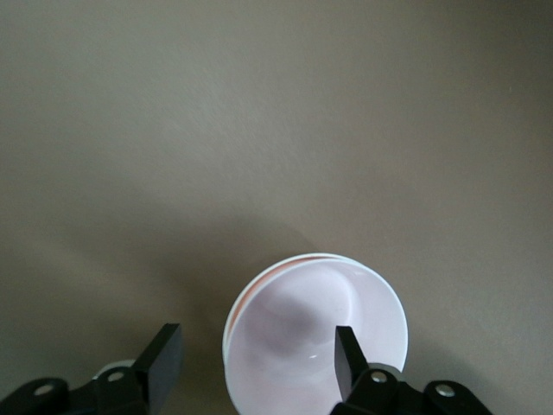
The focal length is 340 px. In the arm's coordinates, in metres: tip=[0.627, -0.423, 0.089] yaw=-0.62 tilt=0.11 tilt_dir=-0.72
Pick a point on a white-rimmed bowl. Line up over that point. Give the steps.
White-rimmed bowl: at (232, 322)
Spot straight below the gripper: (254, 301)
Error right in the picture ≈ -0.015 m
Error up in the picture ≈ -0.015 m
Picture right, in the arm's axes = (cos(yaw), sin(yaw)) = (cos(-0.62), sin(-0.62)) = (0.814, -0.581)
Picture up, in the arm's axes = (-sin(yaw), cos(yaw)) = (0.581, 0.814)
Move = error right · picture right + error up · picture up = -0.015 · (0.814, -0.581) + (-0.015) · (0.581, 0.814) = (-0.021, -0.003) m
Target = tip + move = (0.627, -0.423) + (-0.021, -0.003) = (0.606, -0.426) m
Length of the move = √((-0.021)² + (-0.003)²) = 0.021 m
Lined up to begin with (within 0.02 m)? 0.021 ≥ 0.02, so no
